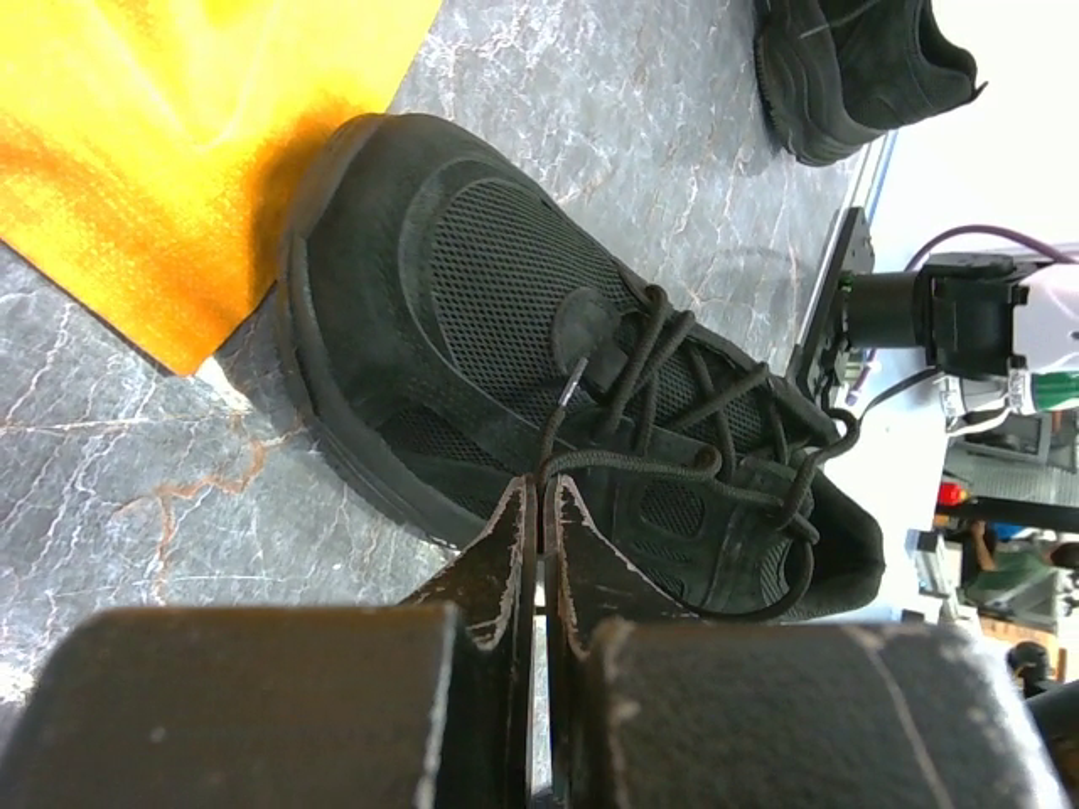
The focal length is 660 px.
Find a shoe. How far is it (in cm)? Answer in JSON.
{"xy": [444, 299], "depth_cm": 16.1}
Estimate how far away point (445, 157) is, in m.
0.156
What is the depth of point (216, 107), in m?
0.148
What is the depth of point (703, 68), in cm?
37.1
